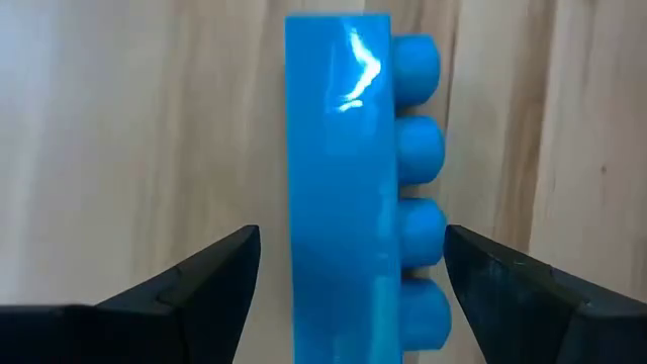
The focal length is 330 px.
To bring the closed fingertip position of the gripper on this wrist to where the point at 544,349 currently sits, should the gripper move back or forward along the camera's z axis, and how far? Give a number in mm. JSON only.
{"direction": "back", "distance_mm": 45}

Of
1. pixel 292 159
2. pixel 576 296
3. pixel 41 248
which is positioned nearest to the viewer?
pixel 576 296

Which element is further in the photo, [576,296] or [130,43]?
[130,43]

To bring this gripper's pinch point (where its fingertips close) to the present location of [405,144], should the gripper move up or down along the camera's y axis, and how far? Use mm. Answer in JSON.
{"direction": "up", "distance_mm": 34}

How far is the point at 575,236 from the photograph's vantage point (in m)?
0.153

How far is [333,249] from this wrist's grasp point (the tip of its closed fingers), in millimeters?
10

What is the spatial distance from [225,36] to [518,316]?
0.155 meters

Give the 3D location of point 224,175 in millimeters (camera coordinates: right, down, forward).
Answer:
(-46, -4, 150)

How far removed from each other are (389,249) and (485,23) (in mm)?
121

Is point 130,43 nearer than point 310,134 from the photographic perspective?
No

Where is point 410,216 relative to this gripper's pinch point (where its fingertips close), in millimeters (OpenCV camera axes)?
(22, -7, 14)

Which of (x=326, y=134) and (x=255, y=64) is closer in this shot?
(x=326, y=134)

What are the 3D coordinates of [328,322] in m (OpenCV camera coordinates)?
(0.001, 0.048, 0.114)

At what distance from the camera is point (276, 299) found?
148 mm

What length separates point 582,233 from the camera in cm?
15.3

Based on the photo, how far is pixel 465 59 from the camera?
0.155m

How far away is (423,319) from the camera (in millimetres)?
121

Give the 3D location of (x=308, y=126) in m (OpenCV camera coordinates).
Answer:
(-0.006, -0.020, 0.116)

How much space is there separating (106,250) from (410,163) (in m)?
0.138

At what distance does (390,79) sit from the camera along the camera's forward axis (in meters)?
0.117

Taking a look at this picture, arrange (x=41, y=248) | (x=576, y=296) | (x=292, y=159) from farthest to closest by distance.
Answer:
(x=41, y=248)
(x=292, y=159)
(x=576, y=296)

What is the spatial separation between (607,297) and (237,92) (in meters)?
0.145

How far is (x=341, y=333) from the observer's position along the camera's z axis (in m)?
0.114

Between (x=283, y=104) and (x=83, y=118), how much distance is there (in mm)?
92

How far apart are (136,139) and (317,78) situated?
91 mm

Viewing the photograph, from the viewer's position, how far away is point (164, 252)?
14.8 cm

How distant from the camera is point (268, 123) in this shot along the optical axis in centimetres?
15.1
